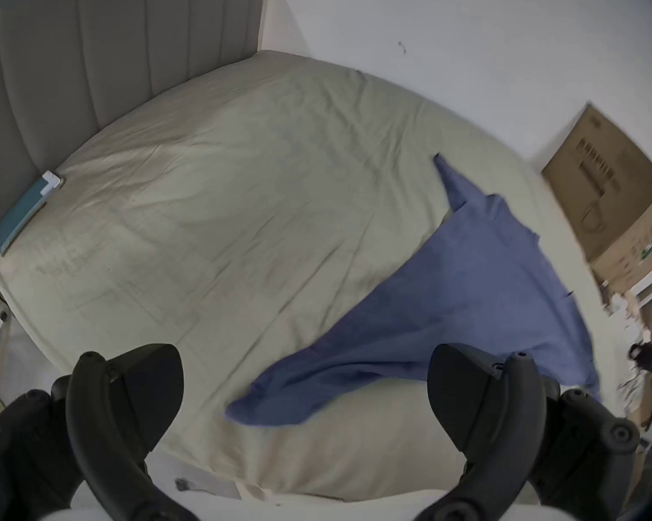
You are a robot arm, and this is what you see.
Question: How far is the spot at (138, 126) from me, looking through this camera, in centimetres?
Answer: Roughly 32 cm from the viewpoint.

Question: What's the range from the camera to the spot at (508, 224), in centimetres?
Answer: 43 cm from the camera.

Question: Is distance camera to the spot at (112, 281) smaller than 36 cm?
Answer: Yes

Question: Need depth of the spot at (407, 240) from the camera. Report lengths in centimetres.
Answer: It's about 33 cm away.

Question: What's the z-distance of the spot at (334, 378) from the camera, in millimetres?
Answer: 208 mm or so.

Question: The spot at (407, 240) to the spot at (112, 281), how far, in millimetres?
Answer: Close to 368 mm.

